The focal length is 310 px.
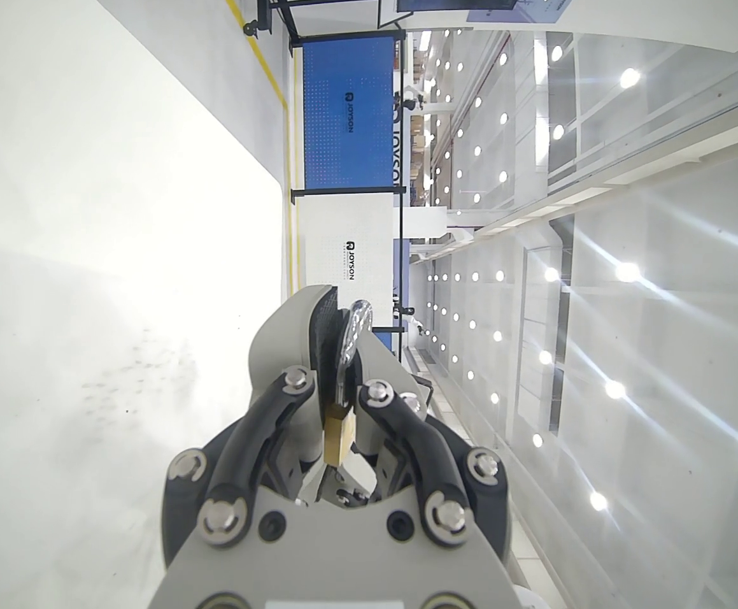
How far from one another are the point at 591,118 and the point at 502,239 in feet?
8.53

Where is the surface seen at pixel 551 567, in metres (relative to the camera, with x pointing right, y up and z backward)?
(3.556, -5.083, -5.601)

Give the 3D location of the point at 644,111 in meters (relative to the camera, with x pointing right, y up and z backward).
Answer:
(3.849, 2.699, -4.233)

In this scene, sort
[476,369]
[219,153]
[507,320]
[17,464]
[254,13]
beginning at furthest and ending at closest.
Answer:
1. [476,369]
2. [507,320]
3. [254,13]
4. [219,153]
5. [17,464]

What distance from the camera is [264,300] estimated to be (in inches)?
22.53

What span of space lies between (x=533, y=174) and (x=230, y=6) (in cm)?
563.3

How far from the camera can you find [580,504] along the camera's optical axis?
5.37 meters

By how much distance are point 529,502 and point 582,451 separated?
5.782 feet

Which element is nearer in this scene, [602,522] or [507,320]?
[602,522]

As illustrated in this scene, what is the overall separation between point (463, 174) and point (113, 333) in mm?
8441

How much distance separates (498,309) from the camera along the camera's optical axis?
23.787ft

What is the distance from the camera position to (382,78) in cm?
307.9

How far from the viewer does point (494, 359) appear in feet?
24.37

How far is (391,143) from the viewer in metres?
3.17

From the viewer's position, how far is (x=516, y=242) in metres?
6.65

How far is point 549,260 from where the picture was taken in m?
6.03

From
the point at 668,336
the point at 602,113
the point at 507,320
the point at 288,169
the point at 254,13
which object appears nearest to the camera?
the point at 254,13

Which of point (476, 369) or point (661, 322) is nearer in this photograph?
point (661, 322)

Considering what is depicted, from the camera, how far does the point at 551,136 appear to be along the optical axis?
221.96 inches

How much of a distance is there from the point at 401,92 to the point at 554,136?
13.101 feet

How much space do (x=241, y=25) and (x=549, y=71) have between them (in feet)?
19.59

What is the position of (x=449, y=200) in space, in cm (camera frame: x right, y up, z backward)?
(208.3, 270.9, -815.3)

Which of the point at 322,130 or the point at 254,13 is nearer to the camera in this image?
the point at 254,13
